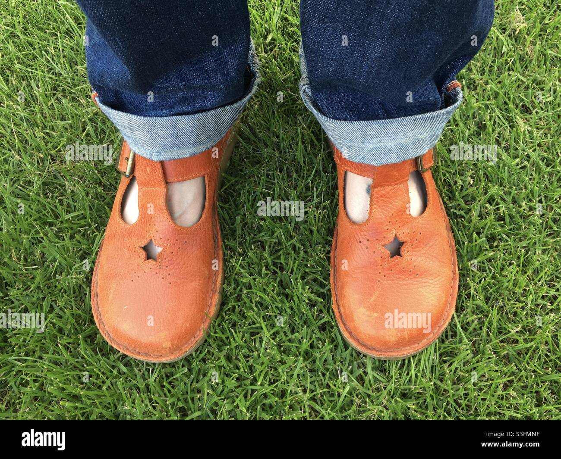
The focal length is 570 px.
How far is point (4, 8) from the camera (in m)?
0.556
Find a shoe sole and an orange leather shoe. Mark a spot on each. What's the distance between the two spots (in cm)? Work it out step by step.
Shoe sole: at (221, 285), depth ≈ 44.0 cm
Orange leather shoe: at (177, 270), depth ≈ 40.7 cm
Gap across the image ≈ 3.1 cm
Depth gap = 44.0 − 40.7 = 3.3 cm
Distance = √(gap across the image² + depth gap²) = √(3.1² + 3.3²) = 4.5 cm
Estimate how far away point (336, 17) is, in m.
0.300
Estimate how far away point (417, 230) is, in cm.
41.0
